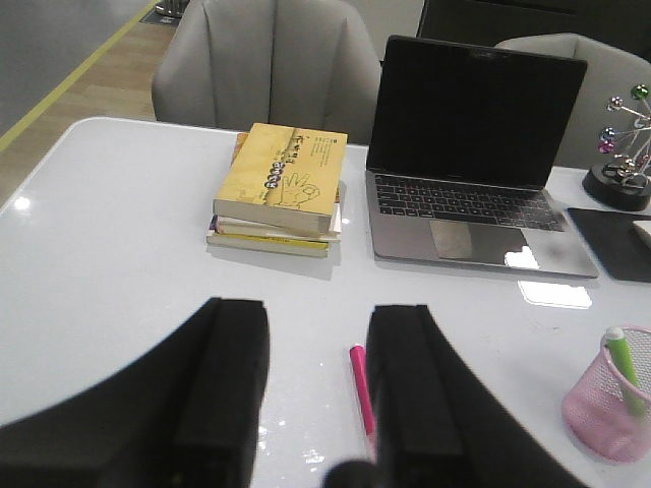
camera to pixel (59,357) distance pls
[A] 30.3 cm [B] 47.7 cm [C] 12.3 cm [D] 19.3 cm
[B]
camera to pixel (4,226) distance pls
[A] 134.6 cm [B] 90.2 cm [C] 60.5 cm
[C]
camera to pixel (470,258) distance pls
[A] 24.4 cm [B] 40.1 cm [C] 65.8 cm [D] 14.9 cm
[C]
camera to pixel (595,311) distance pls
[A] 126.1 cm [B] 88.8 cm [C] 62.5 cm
[C]
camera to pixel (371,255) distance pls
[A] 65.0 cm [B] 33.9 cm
[A]
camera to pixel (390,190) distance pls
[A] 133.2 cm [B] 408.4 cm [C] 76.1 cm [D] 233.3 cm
[C]
